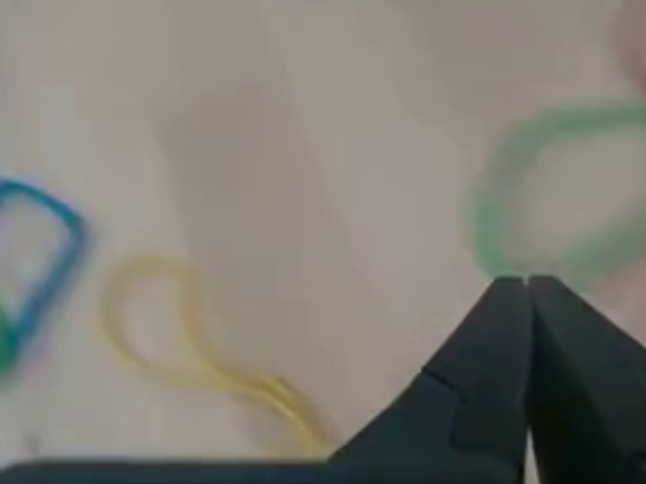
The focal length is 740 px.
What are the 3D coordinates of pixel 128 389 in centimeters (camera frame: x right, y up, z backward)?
(-5.6, -4.3, -23.2)

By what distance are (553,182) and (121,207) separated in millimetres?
139

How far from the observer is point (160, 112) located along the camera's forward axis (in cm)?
25.9

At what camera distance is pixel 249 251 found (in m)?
0.23

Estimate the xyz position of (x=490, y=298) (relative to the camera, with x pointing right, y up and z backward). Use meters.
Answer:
(0.022, -0.007, -0.095)

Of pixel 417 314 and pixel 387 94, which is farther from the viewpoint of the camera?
pixel 387 94

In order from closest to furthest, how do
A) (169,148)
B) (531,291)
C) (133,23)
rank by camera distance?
1. (531,291)
2. (169,148)
3. (133,23)

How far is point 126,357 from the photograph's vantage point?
0.24 metres

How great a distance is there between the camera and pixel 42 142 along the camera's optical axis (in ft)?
0.89

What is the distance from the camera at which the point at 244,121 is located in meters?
0.25

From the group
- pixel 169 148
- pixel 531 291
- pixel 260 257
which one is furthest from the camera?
pixel 169 148

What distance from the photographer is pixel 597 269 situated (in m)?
0.19

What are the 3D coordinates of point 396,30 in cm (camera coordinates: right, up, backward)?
(2.4, 6.9, -23.7)

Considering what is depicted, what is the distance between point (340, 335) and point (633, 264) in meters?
0.08

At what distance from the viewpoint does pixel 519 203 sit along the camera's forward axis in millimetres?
206

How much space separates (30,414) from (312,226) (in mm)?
102

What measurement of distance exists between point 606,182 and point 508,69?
0.05 meters

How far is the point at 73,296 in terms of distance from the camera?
249mm

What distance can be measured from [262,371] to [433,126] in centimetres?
8.8

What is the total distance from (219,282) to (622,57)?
13.9cm

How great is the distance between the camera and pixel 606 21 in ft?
0.69

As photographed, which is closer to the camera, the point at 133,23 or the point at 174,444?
the point at 174,444

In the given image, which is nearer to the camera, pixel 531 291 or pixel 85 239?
pixel 531 291
